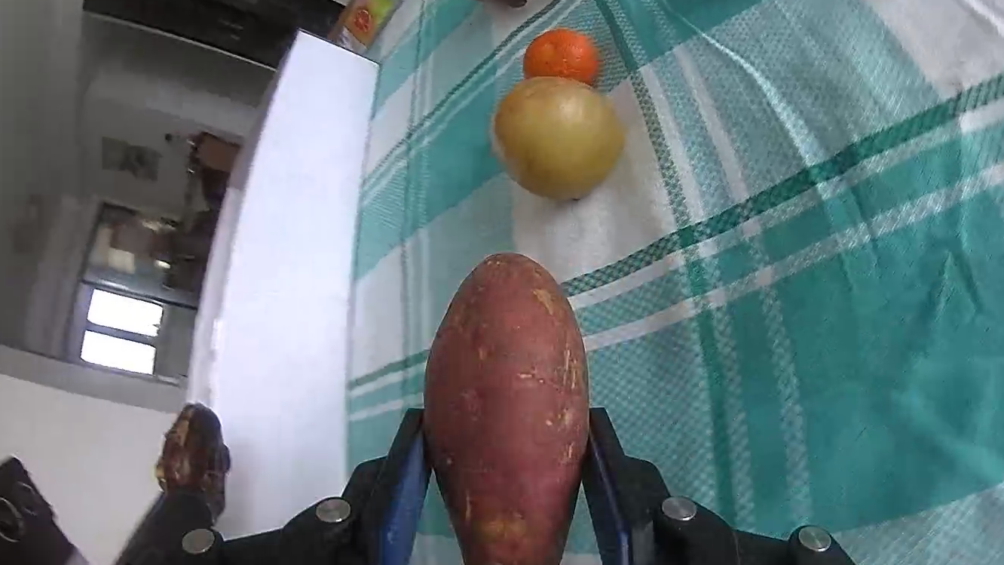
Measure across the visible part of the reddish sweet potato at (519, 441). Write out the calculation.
True size: about 3.6 cm
Opposite edges: (427, 441), (586, 441)
Apparent size = 586 - 427 = 159 px
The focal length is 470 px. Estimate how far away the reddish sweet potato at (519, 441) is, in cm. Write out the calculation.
Depth = focal length * true size / apparent size = 470 * 3.6 / 159 = 10.6 cm
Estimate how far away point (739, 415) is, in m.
0.115
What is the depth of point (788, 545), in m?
0.064
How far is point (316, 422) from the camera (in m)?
0.294
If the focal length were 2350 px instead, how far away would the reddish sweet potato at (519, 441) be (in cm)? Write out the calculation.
Depth = focal length * true size / apparent size = 2350 * 3.6 / 159 = 53.2 cm
